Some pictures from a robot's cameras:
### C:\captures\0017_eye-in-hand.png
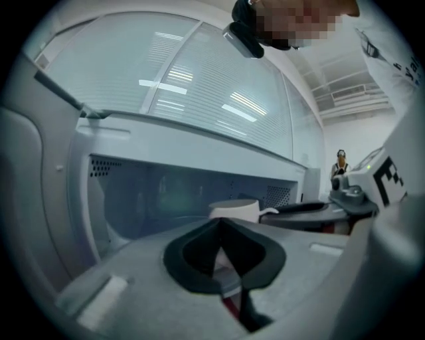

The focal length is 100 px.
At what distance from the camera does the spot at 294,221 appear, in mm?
81
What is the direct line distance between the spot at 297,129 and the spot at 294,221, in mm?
1394
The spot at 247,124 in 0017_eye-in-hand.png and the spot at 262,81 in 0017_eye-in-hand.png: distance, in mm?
588
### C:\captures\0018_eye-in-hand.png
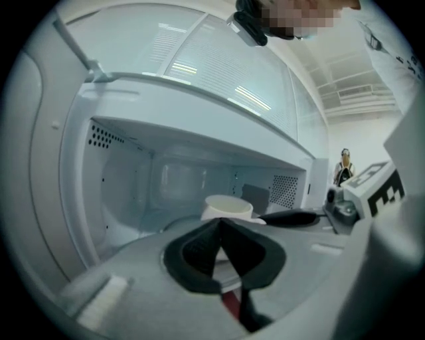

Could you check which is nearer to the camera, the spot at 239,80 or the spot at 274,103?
spot at 239,80
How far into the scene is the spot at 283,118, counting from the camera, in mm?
694
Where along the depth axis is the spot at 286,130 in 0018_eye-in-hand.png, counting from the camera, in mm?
718
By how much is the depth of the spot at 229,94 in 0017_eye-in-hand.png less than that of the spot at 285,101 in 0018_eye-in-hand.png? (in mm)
233
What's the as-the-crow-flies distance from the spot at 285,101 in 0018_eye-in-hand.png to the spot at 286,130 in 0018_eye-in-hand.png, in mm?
322
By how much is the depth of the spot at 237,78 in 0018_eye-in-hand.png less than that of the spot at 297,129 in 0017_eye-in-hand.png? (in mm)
500
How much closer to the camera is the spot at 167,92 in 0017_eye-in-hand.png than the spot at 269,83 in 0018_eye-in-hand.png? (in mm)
285
